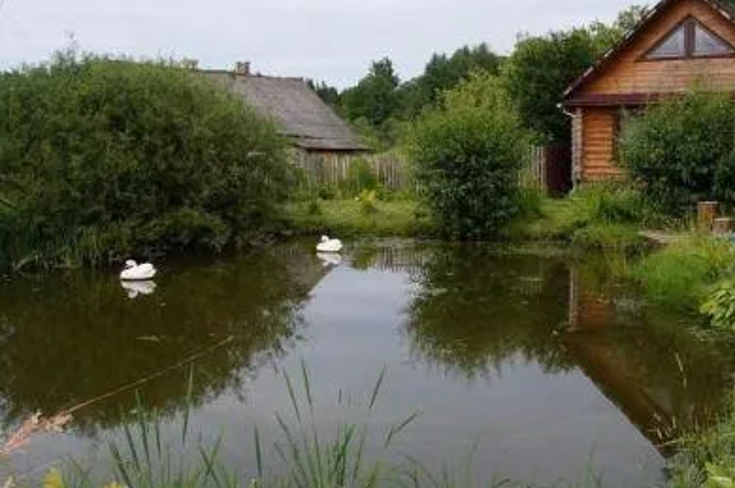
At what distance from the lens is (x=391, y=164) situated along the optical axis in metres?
28.6

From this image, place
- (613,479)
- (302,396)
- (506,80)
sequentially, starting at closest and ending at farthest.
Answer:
(613,479) < (302,396) < (506,80)

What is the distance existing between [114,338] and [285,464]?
6.10 meters

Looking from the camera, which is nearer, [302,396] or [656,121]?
[302,396]

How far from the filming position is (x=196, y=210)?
2019 cm

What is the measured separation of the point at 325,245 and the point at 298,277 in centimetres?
270

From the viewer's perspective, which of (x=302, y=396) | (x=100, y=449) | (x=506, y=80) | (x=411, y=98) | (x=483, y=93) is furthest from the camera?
(x=411, y=98)

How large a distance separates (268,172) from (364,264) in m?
4.26

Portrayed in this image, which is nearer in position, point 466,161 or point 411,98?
point 466,161

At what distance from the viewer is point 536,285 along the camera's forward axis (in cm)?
1527

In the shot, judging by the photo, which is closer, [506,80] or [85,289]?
[85,289]

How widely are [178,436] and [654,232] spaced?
13199 millimetres

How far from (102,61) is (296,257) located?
19.6 ft

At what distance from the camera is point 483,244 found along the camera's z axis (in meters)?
20.6

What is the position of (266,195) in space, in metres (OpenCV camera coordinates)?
(-2.36, -1.16, 21.63)

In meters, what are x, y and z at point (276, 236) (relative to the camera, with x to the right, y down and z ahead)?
(-2.27, -0.19, 22.87)

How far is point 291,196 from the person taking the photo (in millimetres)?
24582

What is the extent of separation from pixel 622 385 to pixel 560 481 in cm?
361

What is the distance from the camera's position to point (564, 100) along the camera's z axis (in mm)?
24738

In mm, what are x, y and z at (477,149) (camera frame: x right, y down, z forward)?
(2480, -2116, 20244)

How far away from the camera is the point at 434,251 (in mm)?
19854

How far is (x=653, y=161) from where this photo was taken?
18.9m

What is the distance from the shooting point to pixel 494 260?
715 inches
